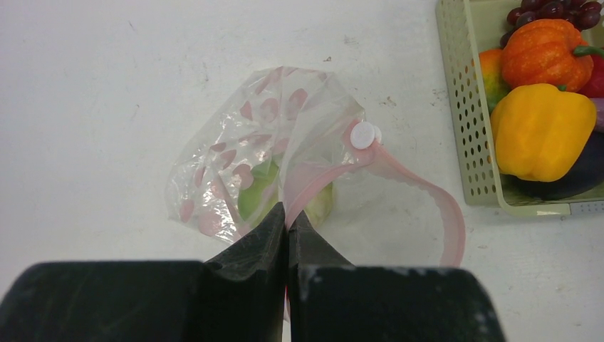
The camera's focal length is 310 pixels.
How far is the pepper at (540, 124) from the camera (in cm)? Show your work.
True span ≈ 8.4 cm
Edges: (523, 179), (553, 86)
Apparent span = √((553 - 523)² + (179 - 86)²) = 98 px
Depth = focal length · true span / apparent span = 310 · 8.4 / 98 = 26.6 cm
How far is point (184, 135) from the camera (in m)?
0.39
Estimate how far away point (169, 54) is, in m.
0.41
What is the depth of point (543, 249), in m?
0.36
